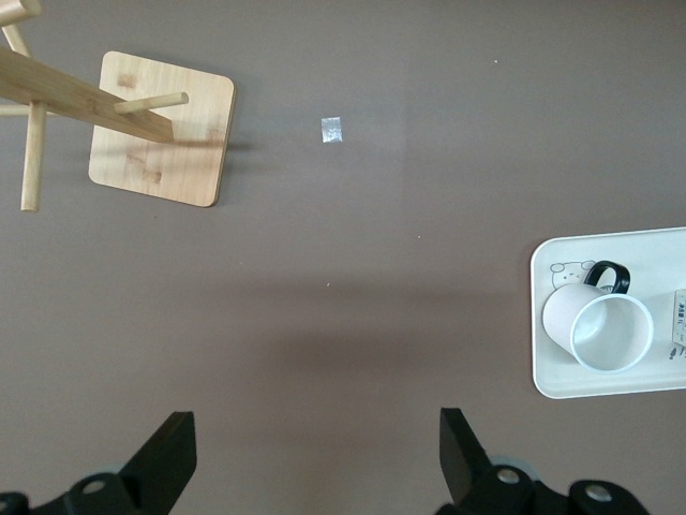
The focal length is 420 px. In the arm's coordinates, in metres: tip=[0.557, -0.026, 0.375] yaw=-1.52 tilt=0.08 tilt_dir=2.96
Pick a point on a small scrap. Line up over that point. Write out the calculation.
Small scrap: at (333, 131)
Going straight down, the gripper lands at: (343, 262)
Error right in the image ≈ -0.010 m
Error up in the image ≈ 0.164 m
Image right, in the arm's axes = (cos(yaw), sin(yaw)) = (cos(-1.52), sin(-1.52)) = (0.051, -0.999)
Image up, in the arm's axes = (-sin(yaw), cos(yaw)) = (0.999, 0.051)
Move = error right × image right + error up × image up = -0.010 × (0.051, -0.999) + 0.164 × (0.999, 0.051) = (0.163, 0.018) m
Target = tip + move = (0.557, -0.026) + (0.163, 0.018) = (0.720, -0.008) m
Distance to move = √(0.163² + 0.018²) = 0.164 m
Already lined up (within 0.02 m)? 0.164 ≥ 0.02, so no
